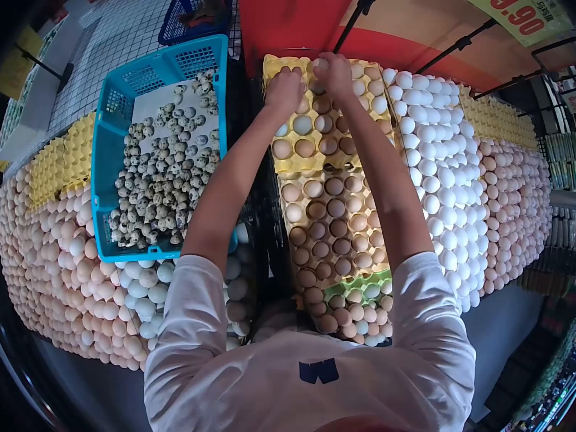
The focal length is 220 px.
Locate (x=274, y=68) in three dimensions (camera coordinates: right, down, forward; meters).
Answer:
(-0.036, -0.332, 0.416)

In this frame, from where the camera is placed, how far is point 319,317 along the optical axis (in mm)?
475

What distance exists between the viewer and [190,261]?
0.247 meters

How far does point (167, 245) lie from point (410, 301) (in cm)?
43.6

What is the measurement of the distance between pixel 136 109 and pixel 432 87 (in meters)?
0.814

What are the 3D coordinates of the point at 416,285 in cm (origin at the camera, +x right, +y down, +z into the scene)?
(14.9, 8.2, 21.8)

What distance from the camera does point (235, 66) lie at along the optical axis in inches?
17.97

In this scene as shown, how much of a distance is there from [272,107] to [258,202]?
272 mm

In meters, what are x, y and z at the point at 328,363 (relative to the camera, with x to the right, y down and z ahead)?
(0.052, 0.202, 0.251)

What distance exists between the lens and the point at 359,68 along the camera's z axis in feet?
1.397

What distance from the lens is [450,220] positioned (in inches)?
16.89

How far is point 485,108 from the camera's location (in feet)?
1.681

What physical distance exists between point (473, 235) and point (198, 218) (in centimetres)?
61.7

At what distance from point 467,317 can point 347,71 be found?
79.4 centimetres

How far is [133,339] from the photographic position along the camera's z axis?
41.7cm

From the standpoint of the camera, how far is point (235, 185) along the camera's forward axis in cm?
30.6

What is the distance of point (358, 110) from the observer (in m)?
0.327
